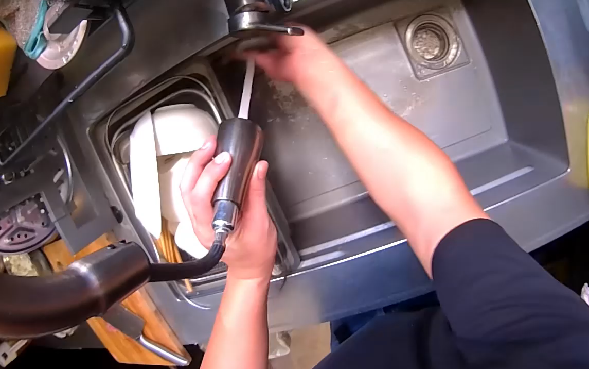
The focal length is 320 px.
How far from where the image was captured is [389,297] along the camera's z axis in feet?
1.499

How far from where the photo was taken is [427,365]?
21.2 cm

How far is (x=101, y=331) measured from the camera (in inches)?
22.79

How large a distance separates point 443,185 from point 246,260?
21.6cm

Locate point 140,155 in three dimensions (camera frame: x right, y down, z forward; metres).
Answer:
(-0.197, -0.038, 0.370)

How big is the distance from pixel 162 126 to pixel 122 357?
57.4 centimetres

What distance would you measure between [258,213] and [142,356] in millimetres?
532

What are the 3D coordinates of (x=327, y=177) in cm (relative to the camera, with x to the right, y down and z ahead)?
(6.3, -1.4, 61.2)

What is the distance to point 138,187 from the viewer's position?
383 mm

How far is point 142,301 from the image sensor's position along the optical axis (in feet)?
1.724

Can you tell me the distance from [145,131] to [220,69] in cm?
18.0

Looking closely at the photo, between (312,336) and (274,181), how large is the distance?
3.460 feet

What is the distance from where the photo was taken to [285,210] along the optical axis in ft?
2.117

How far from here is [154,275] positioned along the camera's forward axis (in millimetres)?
154

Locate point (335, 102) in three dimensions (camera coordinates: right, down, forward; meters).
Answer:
(0.048, -0.096, 0.359)

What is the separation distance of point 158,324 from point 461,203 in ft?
1.854

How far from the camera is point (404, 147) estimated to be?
32.2cm

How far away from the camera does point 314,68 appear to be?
373 mm
